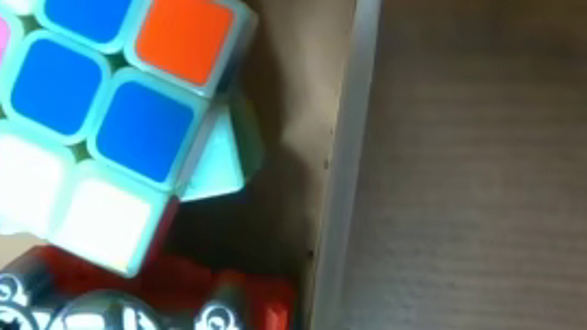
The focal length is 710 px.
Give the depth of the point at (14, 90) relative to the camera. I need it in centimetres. The camera is 12.9 cm from the point at (14, 90).
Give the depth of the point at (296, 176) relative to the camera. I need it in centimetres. The camera is 18.1 cm from the point at (296, 176).
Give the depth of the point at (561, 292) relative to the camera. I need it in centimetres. The camera is 18.3 cm from the point at (561, 292).
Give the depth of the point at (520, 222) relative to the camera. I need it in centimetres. The camera is 18.2 cm from the point at (520, 222).
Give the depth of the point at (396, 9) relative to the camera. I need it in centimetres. The camera is 17.8 cm from the point at (396, 9).
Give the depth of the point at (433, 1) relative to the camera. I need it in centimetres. The camera is 17.7 cm from the point at (433, 1).
